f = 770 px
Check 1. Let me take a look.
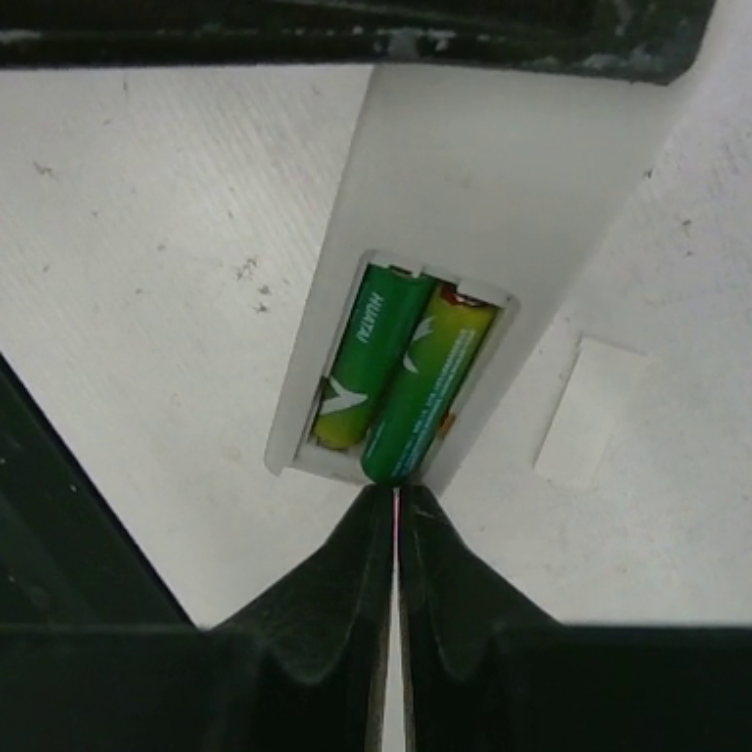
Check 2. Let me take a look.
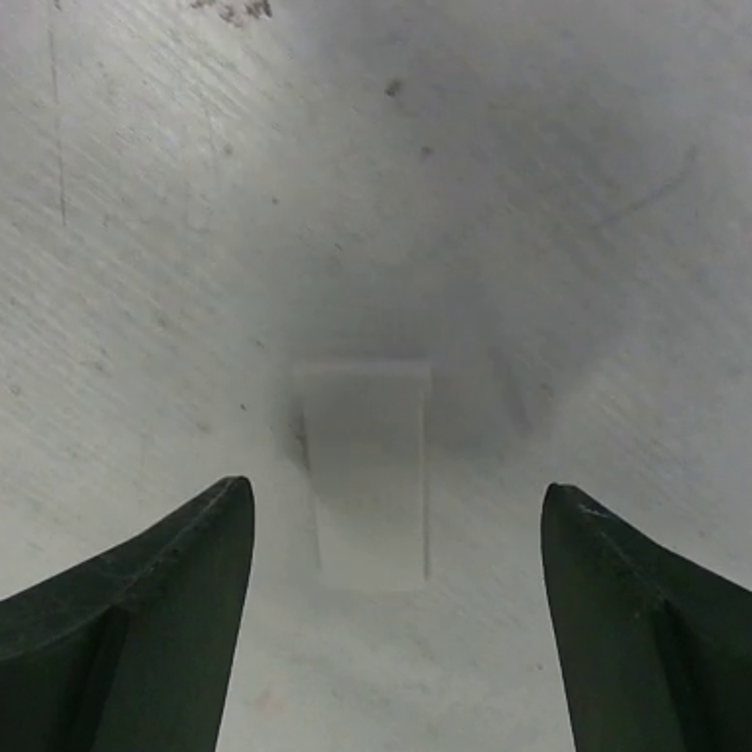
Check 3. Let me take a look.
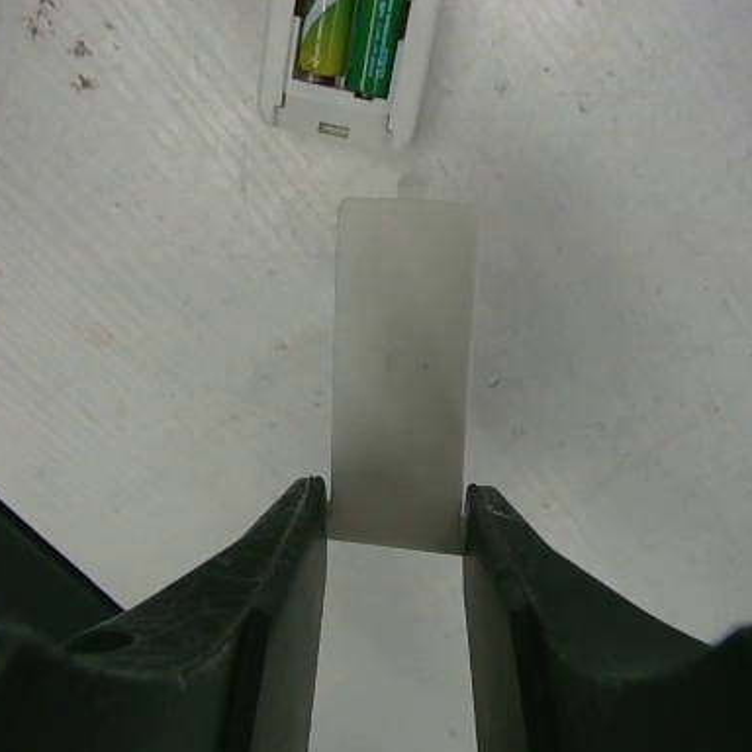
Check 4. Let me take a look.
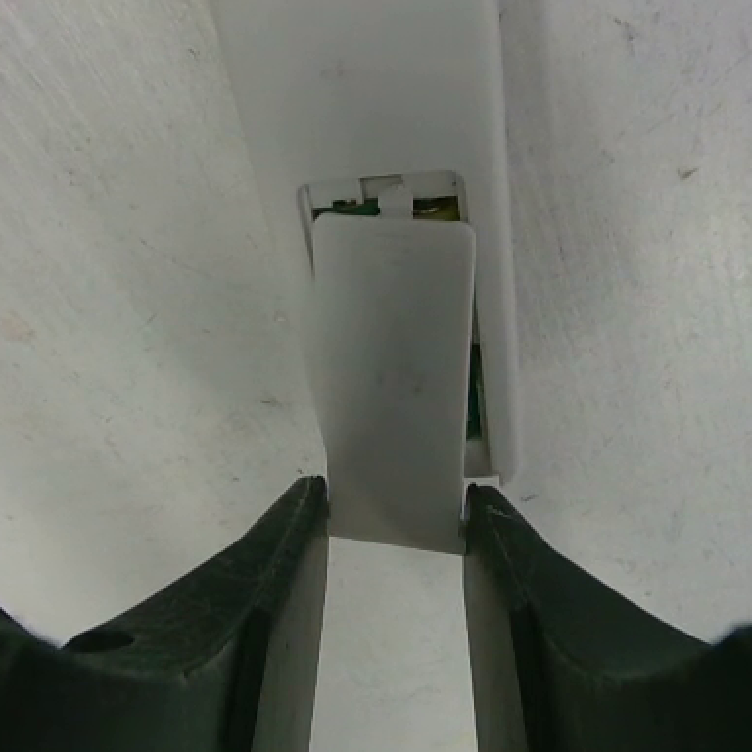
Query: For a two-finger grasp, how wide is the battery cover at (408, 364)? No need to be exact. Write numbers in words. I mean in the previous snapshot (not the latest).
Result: one inch
